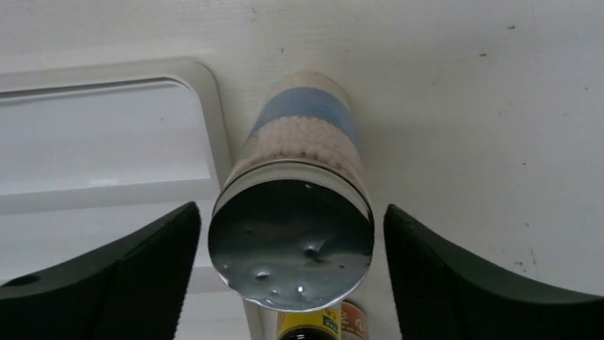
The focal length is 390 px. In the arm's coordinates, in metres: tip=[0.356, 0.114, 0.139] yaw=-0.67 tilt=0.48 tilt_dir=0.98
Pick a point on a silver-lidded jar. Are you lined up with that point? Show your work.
Silver-lidded jar: pixel (290, 235)
Spot straight below the gripper: (290, 212)
Gap right in the picture ≈ 0.002 m
Gap up in the picture ≈ 0.004 m
Picture right, in the arm's axes = (cos(yaw), sin(yaw)) = (cos(-0.67), sin(-0.67)) = (0.784, -0.621)
Picture up, in the arm's axes = (-sin(yaw), cos(yaw)) = (0.621, 0.784)
Move = gap right × picture right + gap up × picture up = 0.002 × (0.784, -0.621) + 0.004 × (0.621, 0.784) = (0.004, 0.002) m
New position = tip + move = (0.356, 0.114) + (0.004, 0.002) = (0.360, 0.116) m
Distance to move = √(0.004² + 0.002²) = 0.004 m
Lined up (within 0.02 m)? 0.004 < 0.02, so yes
